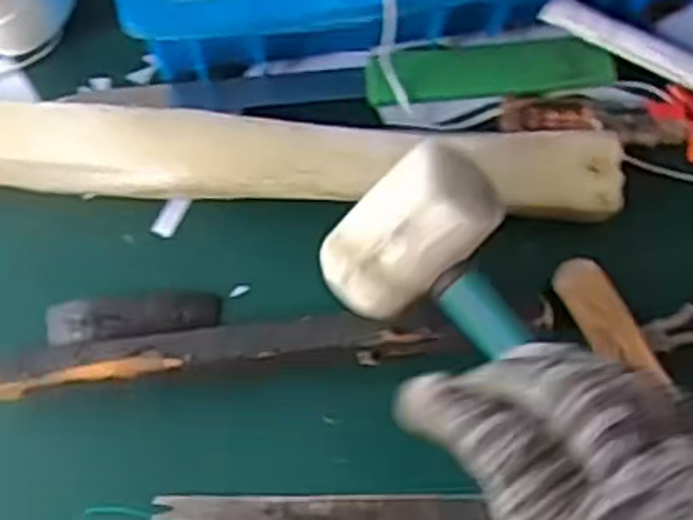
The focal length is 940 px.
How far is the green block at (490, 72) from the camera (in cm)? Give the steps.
Endpoints: (364, 80), (612, 58)
Actual size ~ 12.2 cm
Size in the image = sqrt((612 - 364)**2 + (80 - 58)**2) = 249 px
Depth = focal length * actual size / size in the image = 940 * 12.2 / 249 = 46.1 cm
